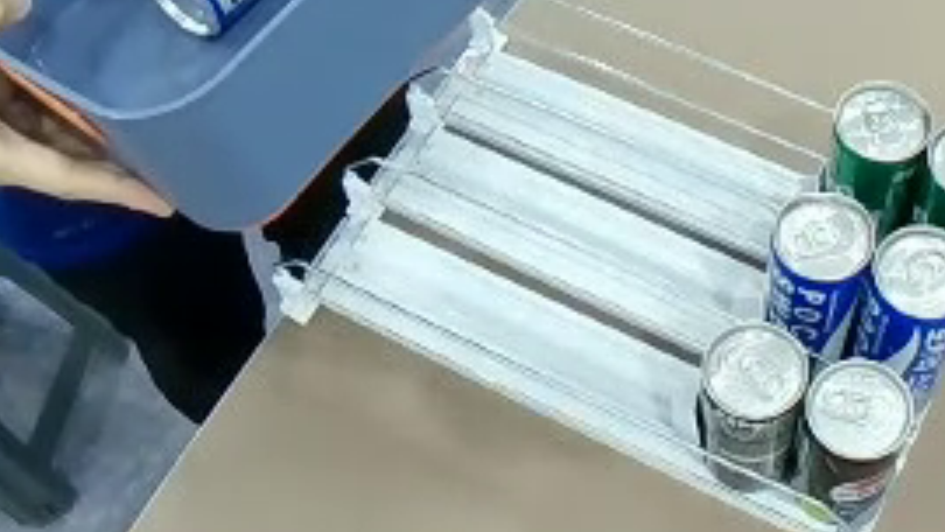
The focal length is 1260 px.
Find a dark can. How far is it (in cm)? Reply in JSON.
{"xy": [855, 407], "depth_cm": 59.3}
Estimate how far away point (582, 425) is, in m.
0.720
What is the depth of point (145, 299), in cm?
102.2
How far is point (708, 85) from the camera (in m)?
0.827
